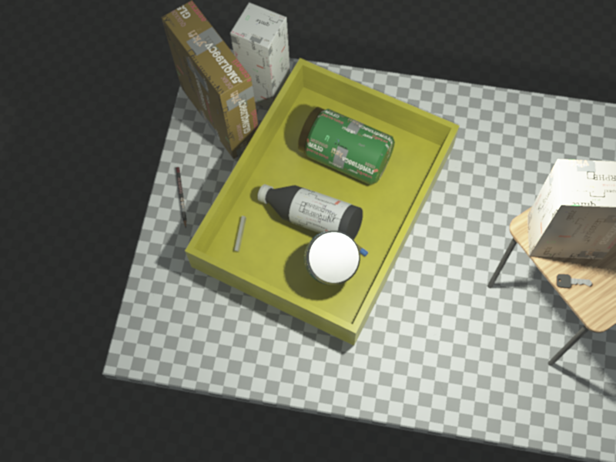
the depth at the bottle located at (313,209)? Give it in m. Answer in a sentence. Answer: The bottle located at (313,209) is at a depth of 1.40 m.
the depth at the box located at (212,78)? Give it in m. Answer in a sentence. Answer: The box located at (212,78) is at a depth of 1.33 m.
the depth at the key located at (570,281)? Give it in m. Answer in a sentence. Answer: The key located at (570,281) is at a depth of 1.17 m.
